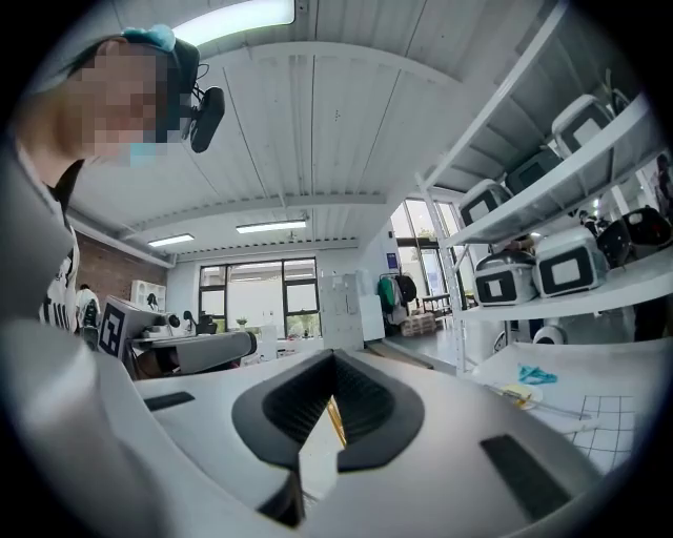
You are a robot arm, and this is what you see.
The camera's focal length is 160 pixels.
From the viewpoint of this photo, the point at (216, 287) is 3.59 m away.
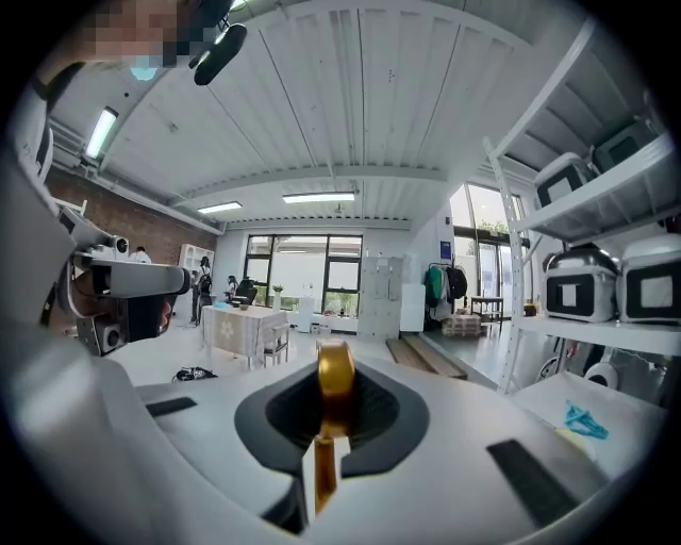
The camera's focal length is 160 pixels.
From the viewpoint of this photo, the point at (258, 198) is 2.86 m away.
